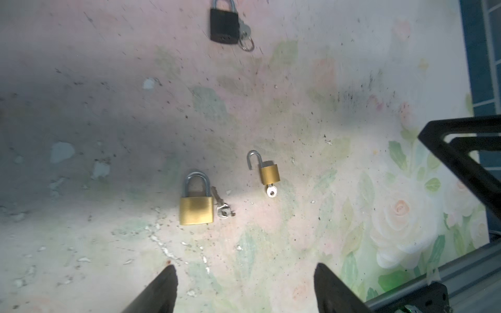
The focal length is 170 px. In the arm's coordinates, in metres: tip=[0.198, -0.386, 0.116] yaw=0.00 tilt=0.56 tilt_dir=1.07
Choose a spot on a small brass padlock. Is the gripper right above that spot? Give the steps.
Small brass padlock: pixel (269, 173)
Going straight down, the gripper lands at: (214, 220)
Gap right in the image ≈ 0.063 m
Gap up in the image ≈ 0.049 m
Image right, in the arm's axes = (cos(yaw), sin(yaw)) = (cos(0.00), sin(0.00)) = (1.000, 0.000)
Image up, in the arm's axes = (-sin(yaw), cos(yaw)) = (0.000, 1.000)
Move = gap right * image right + gap up * image up = 0.063 * (1.000, 0.000) + 0.049 * (0.000, 1.000) = (0.063, 0.049) m
Target = tip + move = (0.198, -0.386) + (0.063, 0.049) = (0.261, -0.337) m
Distance to move = sqrt(0.063^2 + 0.049^2) = 0.080 m
Lined up (within 0.02 m)? 0.080 >= 0.02, so no
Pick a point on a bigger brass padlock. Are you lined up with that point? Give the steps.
Bigger brass padlock: pixel (196, 206)
Going straight down, the gripper lands at: (214, 220)
Gap right in the image ≈ -0.020 m
Gap up in the image ≈ 0.018 m
Image right, in the arm's axes = (cos(yaw), sin(yaw)) = (cos(0.00), sin(0.00)) = (1.000, 0.000)
Image up, in the arm's axes = (-sin(yaw), cos(yaw)) = (0.000, 1.000)
Move = gap right * image right + gap up * image up = -0.020 * (1.000, 0.000) + 0.018 * (0.000, 1.000) = (-0.020, 0.018) m
Target = tip + move = (0.198, -0.386) + (-0.020, 0.018) = (0.178, -0.368) m
Distance to move = sqrt((-0.020)^2 + 0.018^2) = 0.027 m
Lined up (within 0.02 m)? 0.027 >= 0.02, so no
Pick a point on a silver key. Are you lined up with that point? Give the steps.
Silver key: pixel (271, 192)
Going straight down, the gripper lands at: (214, 220)
Gap right in the image ≈ 0.070 m
Gap up in the image ≈ 0.028 m
Image right, in the arm's axes = (cos(yaw), sin(yaw)) = (cos(0.00), sin(0.00)) = (1.000, 0.000)
Image up, in the arm's axes = (-sin(yaw), cos(yaw)) = (0.000, 1.000)
Move = gap right * image right + gap up * image up = 0.070 * (1.000, 0.000) + 0.028 * (0.000, 1.000) = (0.070, 0.028) m
Target = tip + move = (0.198, -0.386) + (0.070, 0.028) = (0.268, -0.358) m
Distance to move = sqrt(0.070^2 + 0.028^2) = 0.075 m
Lined up (within 0.02 m)? 0.075 >= 0.02, so no
